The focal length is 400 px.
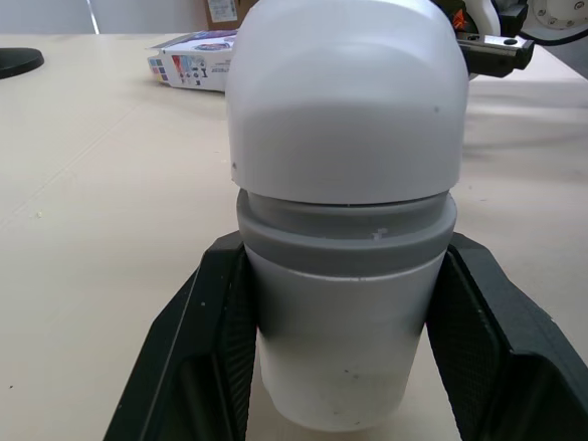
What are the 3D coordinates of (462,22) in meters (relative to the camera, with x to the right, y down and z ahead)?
(0.092, -0.108, 0.211)

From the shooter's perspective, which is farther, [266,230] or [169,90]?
[169,90]

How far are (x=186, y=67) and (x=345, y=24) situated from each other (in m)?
0.296

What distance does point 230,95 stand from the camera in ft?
0.222

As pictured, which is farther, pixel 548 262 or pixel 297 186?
pixel 548 262

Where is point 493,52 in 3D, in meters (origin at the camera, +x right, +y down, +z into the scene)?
(0.096, -0.081, 0.187)

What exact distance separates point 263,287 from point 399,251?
2.6cm

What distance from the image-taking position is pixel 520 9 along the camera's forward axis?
235mm

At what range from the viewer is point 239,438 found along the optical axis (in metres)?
0.071

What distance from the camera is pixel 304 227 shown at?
0.064 meters

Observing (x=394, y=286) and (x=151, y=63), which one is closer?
(x=394, y=286)

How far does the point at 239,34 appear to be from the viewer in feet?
0.236

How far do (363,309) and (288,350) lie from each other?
2.1cm

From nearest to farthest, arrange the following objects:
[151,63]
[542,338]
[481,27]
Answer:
1. [542,338]
2. [481,27]
3. [151,63]

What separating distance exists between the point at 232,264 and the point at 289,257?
0.040 ft

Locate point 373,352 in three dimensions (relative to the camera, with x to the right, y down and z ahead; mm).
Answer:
(16, 26, 77)

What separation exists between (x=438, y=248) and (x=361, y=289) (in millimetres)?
16

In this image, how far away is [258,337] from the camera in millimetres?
92

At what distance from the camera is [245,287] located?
7.5 centimetres

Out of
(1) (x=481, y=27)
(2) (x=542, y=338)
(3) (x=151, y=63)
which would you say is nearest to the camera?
(2) (x=542, y=338)

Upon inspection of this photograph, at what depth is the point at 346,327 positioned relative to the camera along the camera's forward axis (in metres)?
0.072

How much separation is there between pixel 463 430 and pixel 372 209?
46mm

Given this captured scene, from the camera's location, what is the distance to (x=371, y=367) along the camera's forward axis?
8.0cm
